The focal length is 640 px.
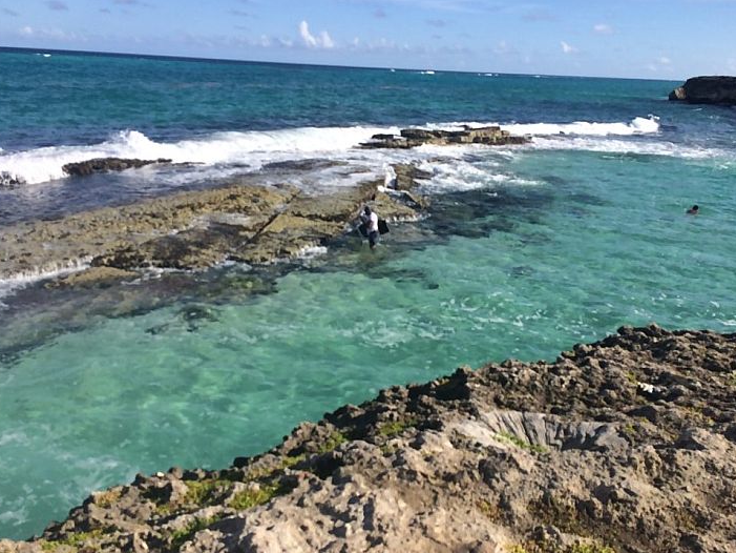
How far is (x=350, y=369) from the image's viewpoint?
12.4 metres

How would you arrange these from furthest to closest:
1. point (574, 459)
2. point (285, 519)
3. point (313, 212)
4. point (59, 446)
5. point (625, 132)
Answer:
point (625, 132), point (313, 212), point (59, 446), point (574, 459), point (285, 519)

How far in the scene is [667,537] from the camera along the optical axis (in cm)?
585

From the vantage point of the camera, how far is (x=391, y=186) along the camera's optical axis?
1041 inches

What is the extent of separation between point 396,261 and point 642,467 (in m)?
12.2

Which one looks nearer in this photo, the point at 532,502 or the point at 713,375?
the point at 532,502

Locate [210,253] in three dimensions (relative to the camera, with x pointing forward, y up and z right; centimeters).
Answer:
(1727, 61, -424)

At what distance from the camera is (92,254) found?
16385 millimetres

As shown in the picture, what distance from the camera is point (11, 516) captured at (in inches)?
329

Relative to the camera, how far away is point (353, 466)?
6482 millimetres

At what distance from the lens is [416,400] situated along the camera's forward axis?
30.2ft

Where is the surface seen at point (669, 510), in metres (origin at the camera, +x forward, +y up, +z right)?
(6.20, -2.24, 2.88)

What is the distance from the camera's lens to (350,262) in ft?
59.4

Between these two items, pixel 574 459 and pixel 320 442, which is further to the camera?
pixel 320 442

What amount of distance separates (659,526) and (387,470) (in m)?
2.56

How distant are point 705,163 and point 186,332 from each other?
37082 millimetres

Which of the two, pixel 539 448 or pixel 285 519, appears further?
pixel 539 448

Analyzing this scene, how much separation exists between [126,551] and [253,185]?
63.1ft

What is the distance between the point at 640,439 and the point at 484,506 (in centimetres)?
259

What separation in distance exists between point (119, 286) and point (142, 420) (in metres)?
5.60

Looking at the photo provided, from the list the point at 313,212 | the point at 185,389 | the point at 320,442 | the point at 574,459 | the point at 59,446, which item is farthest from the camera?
the point at 313,212

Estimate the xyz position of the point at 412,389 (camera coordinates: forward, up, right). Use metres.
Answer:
(9.87, -1.73, 0.67)

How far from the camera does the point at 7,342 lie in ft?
40.8
